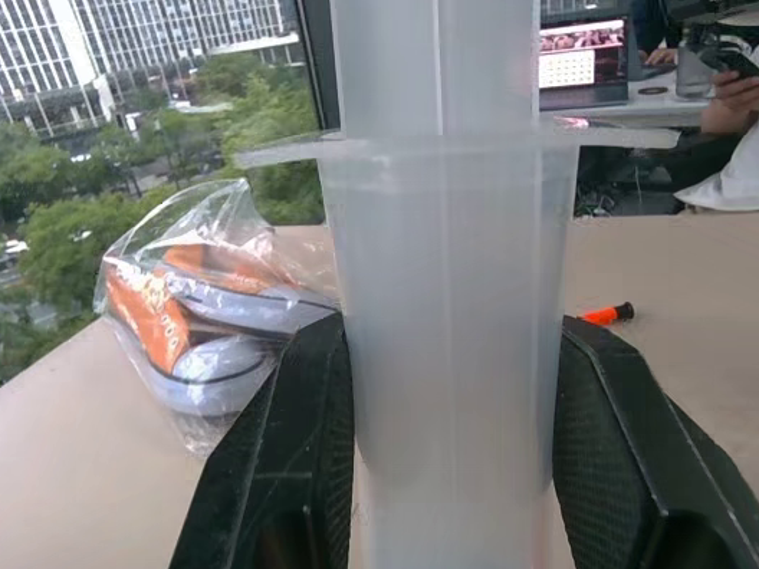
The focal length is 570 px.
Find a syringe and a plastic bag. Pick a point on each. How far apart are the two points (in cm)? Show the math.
Syringe: pixel (442, 311), depth ≈ 7.8 cm
Plastic bag: pixel (206, 311), depth ≈ 36.3 cm
Difference across the image ≈ 12.6 cm
Depth difference = 36.3 − 7.8 = 28.5 cm
Total distance = √(difference across the image² + depth difference²) = √(12.6² + 28.5²) = 31.2 cm
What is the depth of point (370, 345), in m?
0.08
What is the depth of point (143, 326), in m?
0.37
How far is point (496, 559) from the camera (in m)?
0.09
